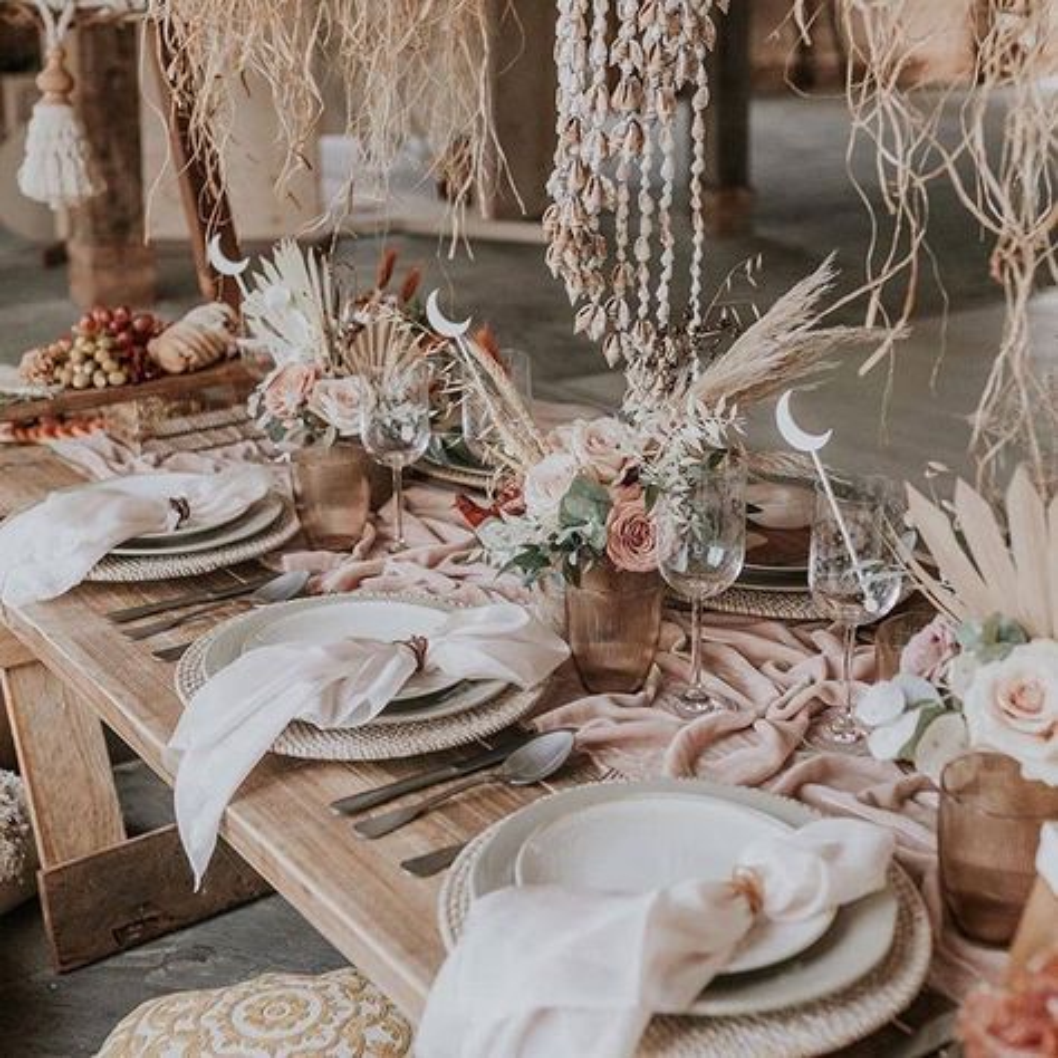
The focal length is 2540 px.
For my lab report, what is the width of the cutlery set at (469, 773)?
6 cm wide.
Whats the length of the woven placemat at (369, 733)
27 cm or so.
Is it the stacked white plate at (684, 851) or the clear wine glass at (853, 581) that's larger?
The stacked white plate is larger.
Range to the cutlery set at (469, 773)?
194 cm or so.
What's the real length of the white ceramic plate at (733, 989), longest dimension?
25 cm.
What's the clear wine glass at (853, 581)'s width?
Best guess: 7 cm.
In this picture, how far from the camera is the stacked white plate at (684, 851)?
Somewhere near 178 cm.
